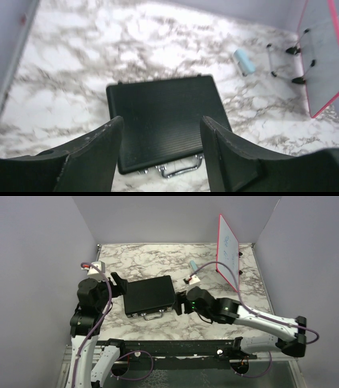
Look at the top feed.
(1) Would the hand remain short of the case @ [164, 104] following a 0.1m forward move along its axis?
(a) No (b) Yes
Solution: (b) Yes
